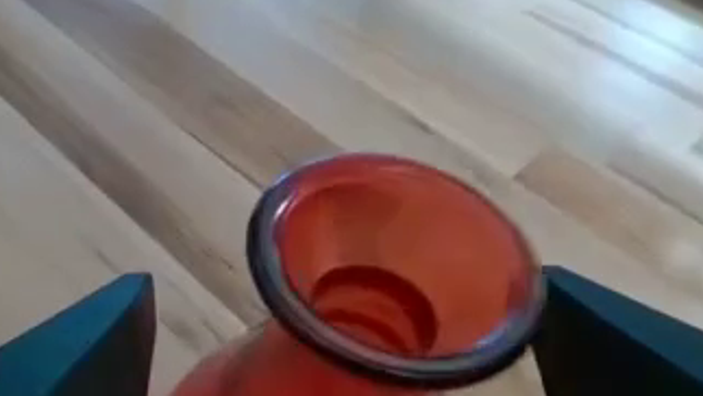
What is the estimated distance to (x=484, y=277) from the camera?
0.097 meters

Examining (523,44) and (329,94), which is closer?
(329,94)

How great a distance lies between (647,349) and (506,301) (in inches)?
0.70

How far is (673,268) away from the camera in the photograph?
0.275 m

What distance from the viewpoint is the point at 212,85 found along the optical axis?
0.952ft

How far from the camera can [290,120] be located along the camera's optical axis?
28.5 cm

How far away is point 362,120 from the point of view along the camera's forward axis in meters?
0.296

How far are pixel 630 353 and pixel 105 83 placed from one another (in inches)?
9.48

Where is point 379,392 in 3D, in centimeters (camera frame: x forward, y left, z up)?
(8.3, -0.3, -2.2)

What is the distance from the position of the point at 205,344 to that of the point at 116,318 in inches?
4.78

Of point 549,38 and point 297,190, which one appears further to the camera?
point 549,38

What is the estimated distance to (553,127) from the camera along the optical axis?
1.072 feet

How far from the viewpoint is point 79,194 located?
23.0 centimetres

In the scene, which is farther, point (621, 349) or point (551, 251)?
point (551, 251)

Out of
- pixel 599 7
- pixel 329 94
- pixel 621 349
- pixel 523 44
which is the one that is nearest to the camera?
pixel 621 349

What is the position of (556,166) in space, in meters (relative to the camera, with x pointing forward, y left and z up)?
(0.305, -0.084, 0.013)

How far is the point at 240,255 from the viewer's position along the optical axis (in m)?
0.229

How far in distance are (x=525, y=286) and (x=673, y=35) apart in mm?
384

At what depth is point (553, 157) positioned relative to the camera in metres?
0.308

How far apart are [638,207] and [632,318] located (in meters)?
0.224

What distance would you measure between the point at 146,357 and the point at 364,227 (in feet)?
0.118

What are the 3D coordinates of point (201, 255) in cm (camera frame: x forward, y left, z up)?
(22.5, 4.9, -1.9)

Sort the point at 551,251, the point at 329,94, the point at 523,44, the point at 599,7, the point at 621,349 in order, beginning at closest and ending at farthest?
the point at 621,349 < the point at 551,251 < the point at 329,94 < the point at 523,44 < the point at 599,7
